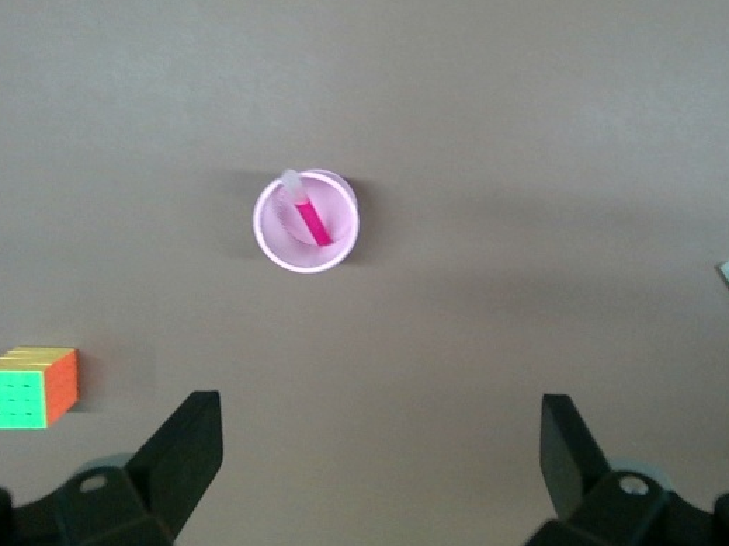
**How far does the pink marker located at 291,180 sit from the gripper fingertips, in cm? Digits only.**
32.6

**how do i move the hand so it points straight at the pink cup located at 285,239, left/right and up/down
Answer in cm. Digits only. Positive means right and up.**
[-12.0, +1.0]

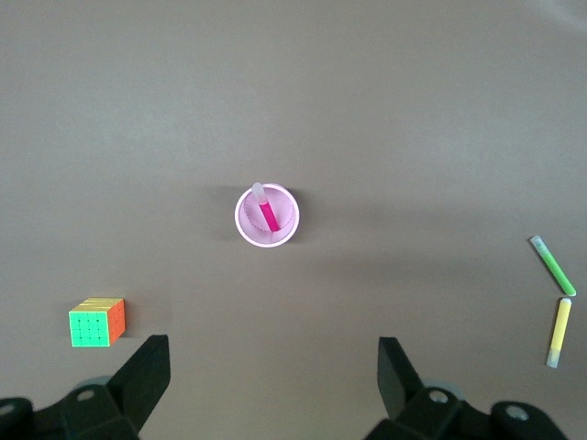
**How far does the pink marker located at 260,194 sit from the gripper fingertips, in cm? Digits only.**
34.2

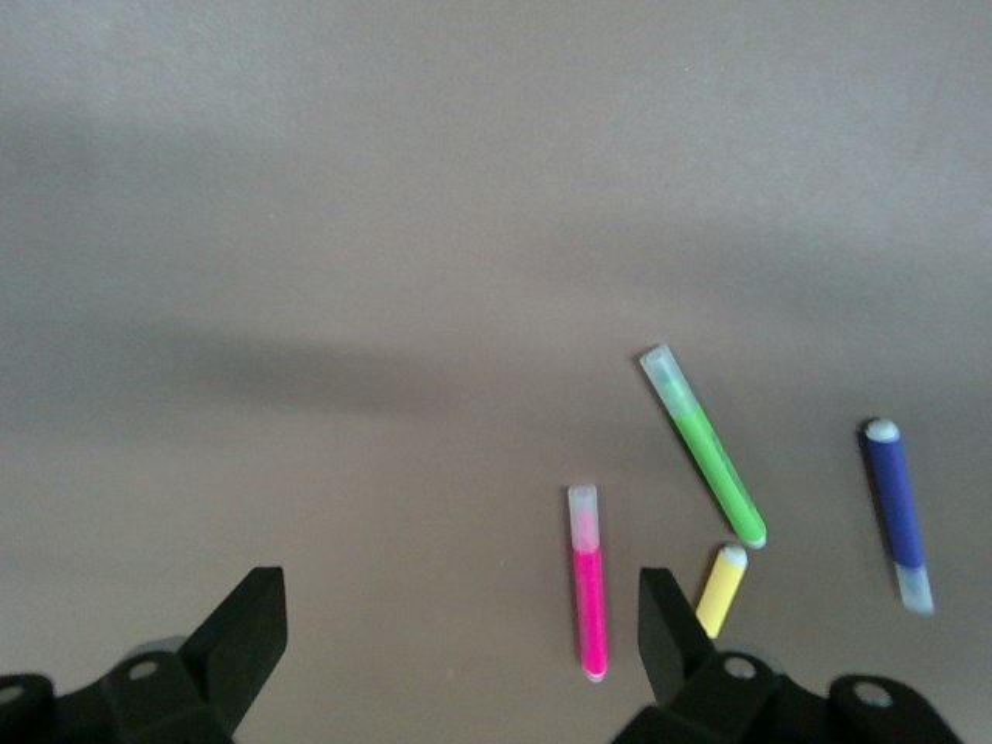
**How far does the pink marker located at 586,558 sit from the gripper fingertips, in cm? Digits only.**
18.6

